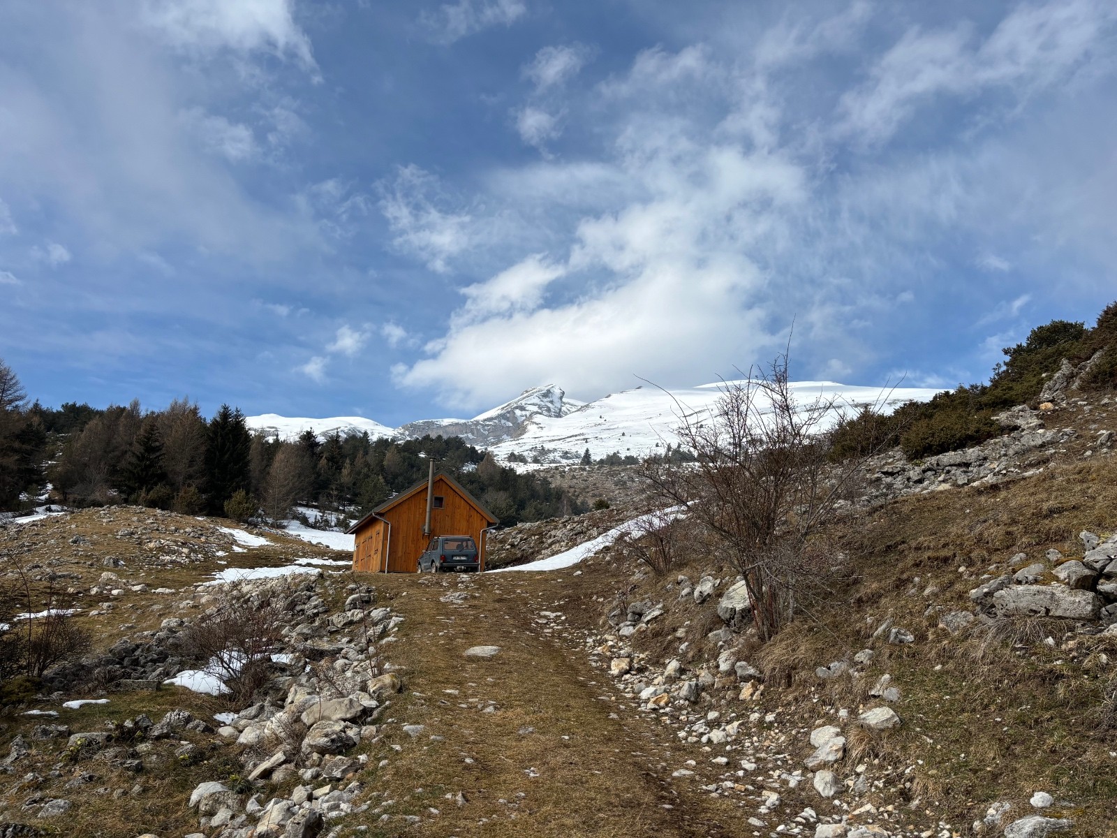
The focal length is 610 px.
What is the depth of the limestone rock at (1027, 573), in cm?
683.0
